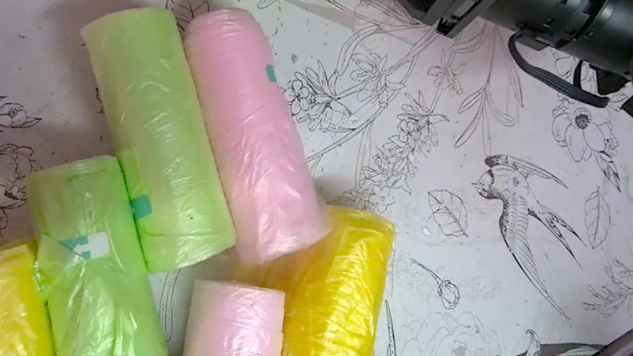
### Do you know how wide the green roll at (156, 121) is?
Just about 4.8 cm.

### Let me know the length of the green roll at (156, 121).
Looks like 13.0 cm.

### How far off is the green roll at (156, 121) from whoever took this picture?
Roughly 24.9 cm.

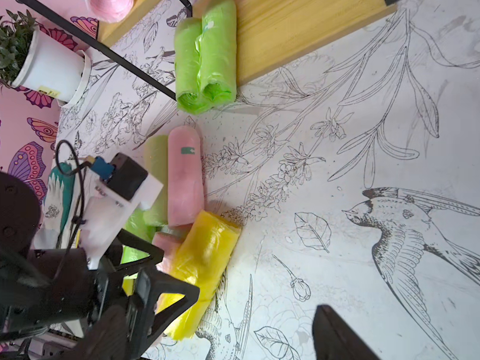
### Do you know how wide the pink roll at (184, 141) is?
Just about 4.9 cm.

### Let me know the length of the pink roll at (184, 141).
Looks like 13.5 cm.

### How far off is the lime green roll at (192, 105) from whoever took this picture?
Roughly 40.1 cm.

